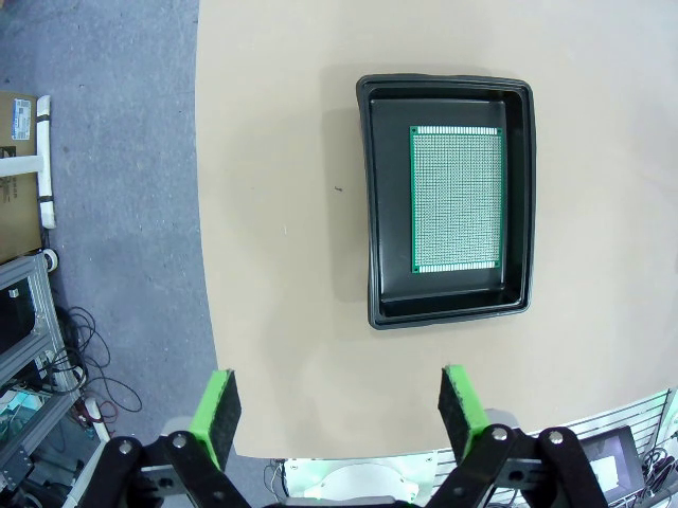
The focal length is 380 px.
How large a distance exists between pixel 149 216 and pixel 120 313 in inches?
15.43

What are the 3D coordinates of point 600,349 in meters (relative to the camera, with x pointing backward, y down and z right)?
(-0.350, 0.102, 0.293)

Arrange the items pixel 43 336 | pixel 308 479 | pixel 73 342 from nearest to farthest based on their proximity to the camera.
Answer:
pixel 308 479 → pixel 43 336 → pixel 73 342

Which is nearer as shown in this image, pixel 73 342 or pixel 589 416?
pixel 589 416

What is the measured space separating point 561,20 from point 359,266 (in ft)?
0.98

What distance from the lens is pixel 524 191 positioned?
273 mm

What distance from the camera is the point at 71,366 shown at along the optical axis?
1.16 meters

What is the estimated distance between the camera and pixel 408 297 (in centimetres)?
31.8

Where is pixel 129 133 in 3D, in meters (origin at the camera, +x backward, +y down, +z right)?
(-1.068, -0.408, -0.684)

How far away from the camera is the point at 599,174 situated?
0.30 m

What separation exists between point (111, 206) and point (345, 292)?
113.9 centimetres

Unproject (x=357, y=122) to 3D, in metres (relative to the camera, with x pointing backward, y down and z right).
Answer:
(-0.281, -0.105, 0.014)

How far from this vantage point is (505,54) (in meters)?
0.27

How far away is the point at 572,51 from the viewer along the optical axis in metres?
0.27

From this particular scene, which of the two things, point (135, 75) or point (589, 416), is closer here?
point (589, 416)

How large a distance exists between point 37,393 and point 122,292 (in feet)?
1.98

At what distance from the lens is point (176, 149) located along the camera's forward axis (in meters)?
1.09

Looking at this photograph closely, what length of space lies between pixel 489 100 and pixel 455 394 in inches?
9.74

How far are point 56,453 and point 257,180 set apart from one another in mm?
2139

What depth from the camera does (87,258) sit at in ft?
3.82

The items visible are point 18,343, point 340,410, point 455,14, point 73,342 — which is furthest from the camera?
point 73,342

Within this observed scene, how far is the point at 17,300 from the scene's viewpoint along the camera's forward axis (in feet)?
3.11

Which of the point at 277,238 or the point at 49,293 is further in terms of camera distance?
the point at 49,293
